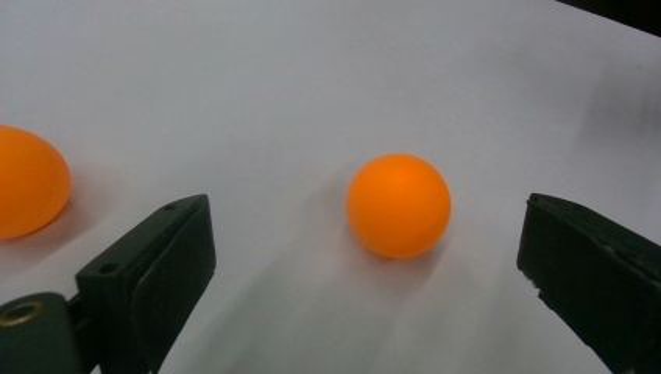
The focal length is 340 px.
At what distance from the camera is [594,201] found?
175 mm

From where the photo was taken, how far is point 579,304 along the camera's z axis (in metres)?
0.066

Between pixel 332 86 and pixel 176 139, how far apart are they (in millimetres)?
97

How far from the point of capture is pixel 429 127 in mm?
196

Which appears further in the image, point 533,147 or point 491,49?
point 491,49

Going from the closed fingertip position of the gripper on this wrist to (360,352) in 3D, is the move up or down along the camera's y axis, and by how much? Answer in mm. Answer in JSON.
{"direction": "down", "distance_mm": 50}

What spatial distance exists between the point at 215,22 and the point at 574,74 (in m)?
0.274

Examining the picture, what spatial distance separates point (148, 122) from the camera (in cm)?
17.0

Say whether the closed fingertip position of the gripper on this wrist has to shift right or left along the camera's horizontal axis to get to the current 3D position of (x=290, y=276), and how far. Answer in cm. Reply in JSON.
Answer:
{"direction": "left", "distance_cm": 2.5}

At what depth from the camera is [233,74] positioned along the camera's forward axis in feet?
0.669

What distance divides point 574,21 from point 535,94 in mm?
166

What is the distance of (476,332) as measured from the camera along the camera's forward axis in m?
0.124

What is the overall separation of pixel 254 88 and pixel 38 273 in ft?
0.437

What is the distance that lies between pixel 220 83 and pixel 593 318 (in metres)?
0.194

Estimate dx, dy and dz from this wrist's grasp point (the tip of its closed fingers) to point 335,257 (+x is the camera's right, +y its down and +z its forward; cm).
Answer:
(-0.8, 2.2, 2.3)

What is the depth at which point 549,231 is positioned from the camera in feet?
0.237

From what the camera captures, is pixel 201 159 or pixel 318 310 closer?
pixel 318 310

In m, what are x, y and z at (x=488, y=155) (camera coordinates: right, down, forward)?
(0.089, -0.017, 0.187)

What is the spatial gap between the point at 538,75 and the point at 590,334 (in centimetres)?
24.4

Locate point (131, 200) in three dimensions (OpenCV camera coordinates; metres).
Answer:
(-0.082, 0.006, 0.140)

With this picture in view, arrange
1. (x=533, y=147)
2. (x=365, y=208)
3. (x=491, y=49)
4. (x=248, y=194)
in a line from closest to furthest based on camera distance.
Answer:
(x=365, y=208) < (x=248, y=194) < (x=533, y=147) < (x=491, y=49)

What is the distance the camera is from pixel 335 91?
20.6cm

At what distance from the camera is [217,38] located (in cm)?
22.7

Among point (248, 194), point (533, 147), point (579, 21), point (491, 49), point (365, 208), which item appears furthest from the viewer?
point (579, 21)

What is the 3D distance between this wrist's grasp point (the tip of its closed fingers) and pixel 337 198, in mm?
43

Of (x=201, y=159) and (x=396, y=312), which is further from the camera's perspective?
(x=201, y=159)

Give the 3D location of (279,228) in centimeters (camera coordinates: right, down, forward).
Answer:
(-2.0, 1.8, 14.1)
